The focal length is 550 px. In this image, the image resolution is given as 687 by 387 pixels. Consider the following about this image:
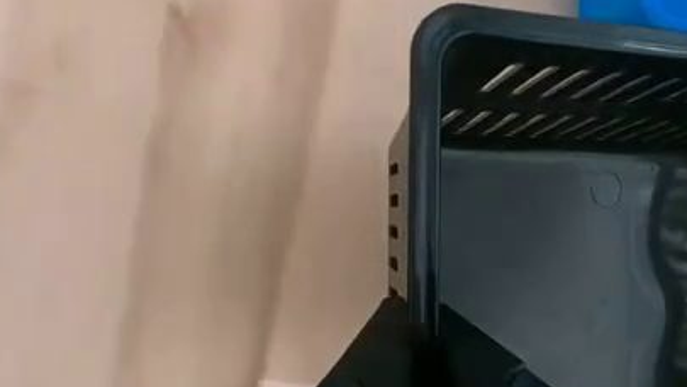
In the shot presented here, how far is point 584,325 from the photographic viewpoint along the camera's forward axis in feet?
0.560

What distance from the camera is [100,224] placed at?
0.552 feet

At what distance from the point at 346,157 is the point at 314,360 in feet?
0.214

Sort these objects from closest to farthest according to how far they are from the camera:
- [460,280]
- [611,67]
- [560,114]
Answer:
1. [611,67]
2. [560,114]
3. [460,280]

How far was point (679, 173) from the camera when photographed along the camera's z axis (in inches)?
6.98

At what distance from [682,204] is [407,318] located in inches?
5.30

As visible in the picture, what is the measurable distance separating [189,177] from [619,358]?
0.148 metres

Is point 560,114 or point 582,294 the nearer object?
point 560,114

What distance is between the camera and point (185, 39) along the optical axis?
172 mm

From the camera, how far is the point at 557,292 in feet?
0.558

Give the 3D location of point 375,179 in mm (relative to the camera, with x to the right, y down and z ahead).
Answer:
(11, -4, 176)

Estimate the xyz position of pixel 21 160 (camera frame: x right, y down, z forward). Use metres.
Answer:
(-0.095, -0.010, 0.167)

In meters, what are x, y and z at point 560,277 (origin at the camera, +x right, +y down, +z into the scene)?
(0.069, 0.027, 0.171)

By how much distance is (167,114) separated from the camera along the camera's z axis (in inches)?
6.73

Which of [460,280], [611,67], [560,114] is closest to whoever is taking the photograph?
[611,67]

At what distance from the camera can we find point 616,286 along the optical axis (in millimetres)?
173

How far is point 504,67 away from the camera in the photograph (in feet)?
0.356

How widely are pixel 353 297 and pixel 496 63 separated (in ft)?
0.306

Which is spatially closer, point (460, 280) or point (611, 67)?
point (611, 67)

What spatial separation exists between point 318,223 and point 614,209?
9.6cm

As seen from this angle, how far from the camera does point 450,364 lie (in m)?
0.076

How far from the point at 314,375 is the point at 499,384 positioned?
11.3 cm
